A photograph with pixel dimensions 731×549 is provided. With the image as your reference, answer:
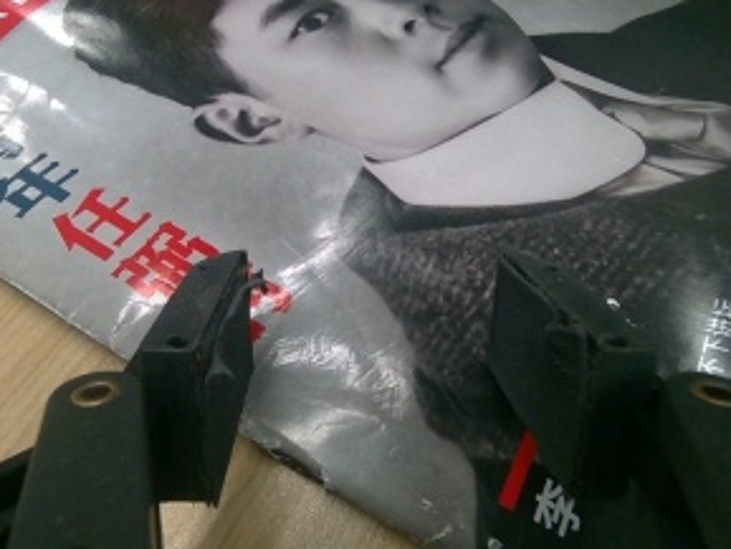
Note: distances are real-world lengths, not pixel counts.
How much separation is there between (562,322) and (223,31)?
0.438 feet

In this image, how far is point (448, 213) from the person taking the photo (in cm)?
13.3

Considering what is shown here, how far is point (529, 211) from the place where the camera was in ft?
0.445

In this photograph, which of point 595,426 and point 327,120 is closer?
point 595,426

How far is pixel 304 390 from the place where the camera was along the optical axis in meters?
0.108

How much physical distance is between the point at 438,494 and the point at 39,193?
4.33 inches

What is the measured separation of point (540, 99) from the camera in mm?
156

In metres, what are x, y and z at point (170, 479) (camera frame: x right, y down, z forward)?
(-0.025, 0.027, 0.070)

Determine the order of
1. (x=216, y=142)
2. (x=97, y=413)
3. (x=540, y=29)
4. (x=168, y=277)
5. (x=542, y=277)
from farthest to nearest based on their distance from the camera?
(x=540, y=29)
(x=216, y=142)
(x=168, y=277)
(x=542, y=277)
(x=97, y=413)

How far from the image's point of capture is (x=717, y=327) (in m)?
0.122

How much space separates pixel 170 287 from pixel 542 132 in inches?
4.06

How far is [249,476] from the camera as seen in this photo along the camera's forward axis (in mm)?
101

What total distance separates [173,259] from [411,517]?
0.071 meters

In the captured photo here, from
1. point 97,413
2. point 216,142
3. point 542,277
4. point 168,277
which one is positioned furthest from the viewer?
point 216,142

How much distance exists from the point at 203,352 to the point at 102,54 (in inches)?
4.81

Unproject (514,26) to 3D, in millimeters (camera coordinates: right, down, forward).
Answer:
(45, -76, 171)

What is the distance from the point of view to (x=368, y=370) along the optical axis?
111 millimetres

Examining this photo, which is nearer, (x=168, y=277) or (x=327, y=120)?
(x=168, y=277)

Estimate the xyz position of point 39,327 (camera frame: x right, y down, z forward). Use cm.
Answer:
(-7.0, 1.1, 11.1)

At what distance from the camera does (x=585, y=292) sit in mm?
84

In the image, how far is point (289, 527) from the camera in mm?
97

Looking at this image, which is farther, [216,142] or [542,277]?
[216,142]

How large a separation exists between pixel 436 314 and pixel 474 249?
20 mm
